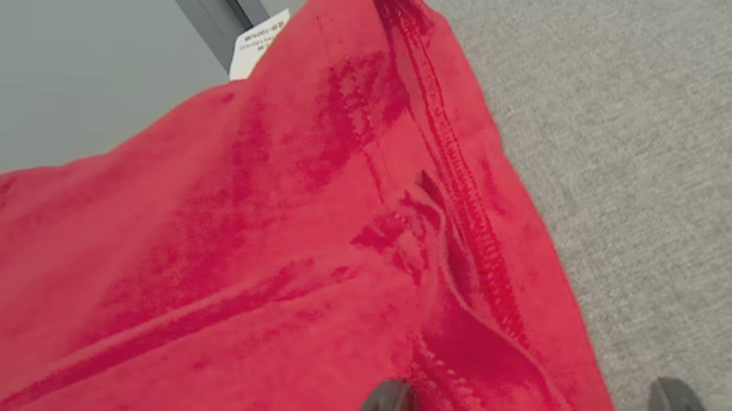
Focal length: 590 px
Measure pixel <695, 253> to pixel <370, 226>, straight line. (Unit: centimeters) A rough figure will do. 7 cm.
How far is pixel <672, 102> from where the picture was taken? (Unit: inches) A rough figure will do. 5 in.
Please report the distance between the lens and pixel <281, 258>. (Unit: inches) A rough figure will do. 6 in.
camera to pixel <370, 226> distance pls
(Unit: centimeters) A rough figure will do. 14 cm.
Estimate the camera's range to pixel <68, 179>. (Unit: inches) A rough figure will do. 9 in.
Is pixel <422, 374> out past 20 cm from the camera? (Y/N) N.
